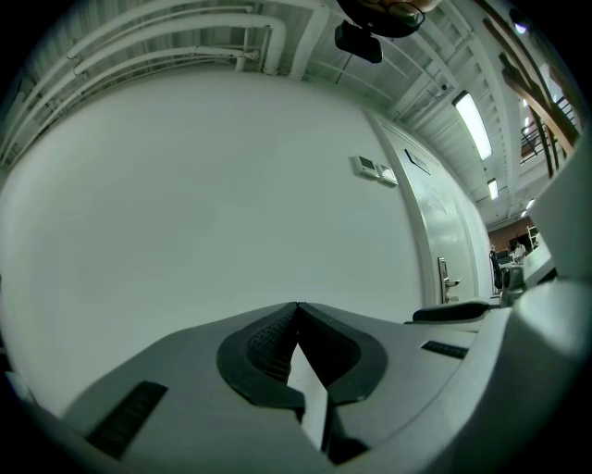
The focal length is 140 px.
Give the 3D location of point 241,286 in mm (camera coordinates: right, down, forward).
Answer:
(-100, 93, 238)

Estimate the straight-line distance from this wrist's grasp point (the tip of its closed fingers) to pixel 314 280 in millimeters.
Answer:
179

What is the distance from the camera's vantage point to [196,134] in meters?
0.30

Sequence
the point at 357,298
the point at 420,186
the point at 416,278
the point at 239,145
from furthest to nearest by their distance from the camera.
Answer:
the point at 420,186, the point at 416,278, the point at 239,145, the point at 357,298

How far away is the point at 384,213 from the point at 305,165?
0.30 m

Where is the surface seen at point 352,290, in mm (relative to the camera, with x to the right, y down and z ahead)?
(132, 127, 300)

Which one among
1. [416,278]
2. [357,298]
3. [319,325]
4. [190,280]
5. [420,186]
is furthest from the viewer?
[420,186]

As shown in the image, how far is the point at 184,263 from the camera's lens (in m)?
0.22

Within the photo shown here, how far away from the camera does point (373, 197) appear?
0.42 metres

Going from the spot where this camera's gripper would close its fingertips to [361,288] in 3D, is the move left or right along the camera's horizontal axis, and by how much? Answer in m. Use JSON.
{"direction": "right", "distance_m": 0.149}

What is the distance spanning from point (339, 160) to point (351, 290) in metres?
0.40

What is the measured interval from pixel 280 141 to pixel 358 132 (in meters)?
0.44

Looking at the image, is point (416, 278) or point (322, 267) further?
point (416, 278)

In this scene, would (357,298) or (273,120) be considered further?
(273,120)

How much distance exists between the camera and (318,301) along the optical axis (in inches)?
10.67

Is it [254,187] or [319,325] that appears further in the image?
[254,187]

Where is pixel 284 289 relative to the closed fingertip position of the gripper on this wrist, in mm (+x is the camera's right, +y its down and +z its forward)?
(-31, 50, 149)

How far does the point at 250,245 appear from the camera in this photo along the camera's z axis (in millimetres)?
265

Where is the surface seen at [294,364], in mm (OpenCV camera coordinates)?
(-3, 246, 212)

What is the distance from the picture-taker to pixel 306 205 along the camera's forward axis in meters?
0.33

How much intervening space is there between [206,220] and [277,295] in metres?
0.20

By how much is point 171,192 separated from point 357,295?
49.0cm

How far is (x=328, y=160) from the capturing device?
0.41 meters

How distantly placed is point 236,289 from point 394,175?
2.386 feet

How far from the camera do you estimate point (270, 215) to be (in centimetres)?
29.5

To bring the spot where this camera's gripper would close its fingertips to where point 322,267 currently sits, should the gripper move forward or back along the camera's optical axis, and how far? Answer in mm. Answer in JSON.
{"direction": "forward", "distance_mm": 185}

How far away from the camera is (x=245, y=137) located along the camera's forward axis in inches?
13.55
